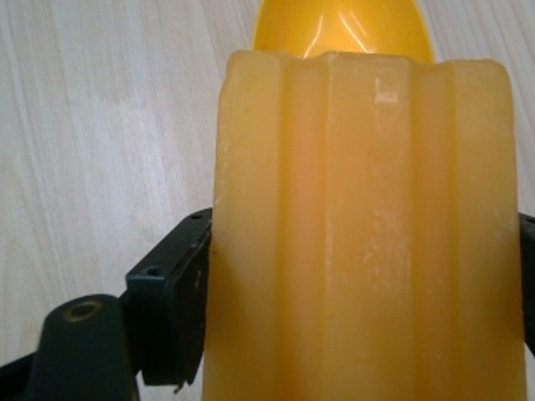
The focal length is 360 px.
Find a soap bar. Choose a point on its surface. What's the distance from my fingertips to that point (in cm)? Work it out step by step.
Where the fingertips would meet: at (350, 221), depth: about 11.2 cm
Soap bar: at (365, 301), depth: about 7.3 cm
Forward = object depth - fingertip depth = 7.3 - 11.2 = -3.9 cm
Right of the fingertips: about 0.0 cm
Down from the fingertips: about 1.4 cm
Straight-line distance = sqrt(forward^2 + right^2 + down^2) = sqrt((-3.9)^2 + 0.0^2 + 1.4^2) = 4.1 cm
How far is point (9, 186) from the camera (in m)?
0.188
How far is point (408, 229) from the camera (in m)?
0.075
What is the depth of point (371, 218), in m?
0.075
